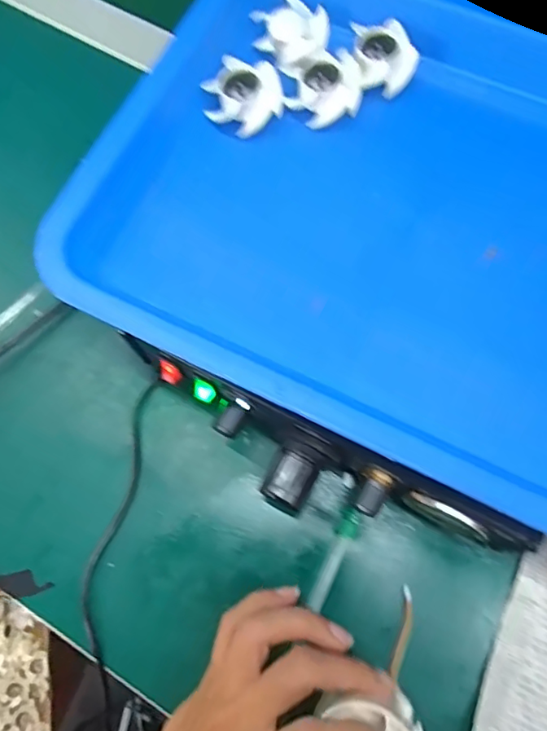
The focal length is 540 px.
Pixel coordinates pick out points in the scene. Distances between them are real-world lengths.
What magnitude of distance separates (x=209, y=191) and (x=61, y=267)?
0.314 feet

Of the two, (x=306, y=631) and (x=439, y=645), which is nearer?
(x=306, y=631)

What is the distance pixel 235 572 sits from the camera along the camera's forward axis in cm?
31.4

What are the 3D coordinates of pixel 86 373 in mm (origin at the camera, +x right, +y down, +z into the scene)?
(-120, 5, 350)

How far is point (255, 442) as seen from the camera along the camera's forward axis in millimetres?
340

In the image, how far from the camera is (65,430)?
13.42 inches

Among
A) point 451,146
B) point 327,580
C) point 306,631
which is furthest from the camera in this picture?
point 451,146

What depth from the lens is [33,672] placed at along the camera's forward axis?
92.3 centimetres

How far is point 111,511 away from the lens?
1.055 ft

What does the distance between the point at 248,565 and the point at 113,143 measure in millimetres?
245

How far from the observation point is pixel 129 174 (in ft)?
0.952

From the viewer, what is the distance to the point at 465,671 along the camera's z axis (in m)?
0.295

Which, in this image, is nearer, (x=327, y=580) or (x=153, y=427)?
(x=327, y=580)

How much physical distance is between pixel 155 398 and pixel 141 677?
157 mm

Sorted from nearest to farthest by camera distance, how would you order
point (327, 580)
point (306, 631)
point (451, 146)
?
1. point (306, 631)
2. point (327, 580)
3. point (451, 146)

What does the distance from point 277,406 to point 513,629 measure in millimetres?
178

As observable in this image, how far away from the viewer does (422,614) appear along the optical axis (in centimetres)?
32.1

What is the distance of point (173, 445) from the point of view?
336mm

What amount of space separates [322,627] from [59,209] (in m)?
0.247

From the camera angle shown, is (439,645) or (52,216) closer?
(52,216)

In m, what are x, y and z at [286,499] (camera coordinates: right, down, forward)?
(0.007, 0.071, 0.289)

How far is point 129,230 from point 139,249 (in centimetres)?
1.1

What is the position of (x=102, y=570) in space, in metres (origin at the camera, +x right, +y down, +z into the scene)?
(-0.097, 0.117, 0.309)
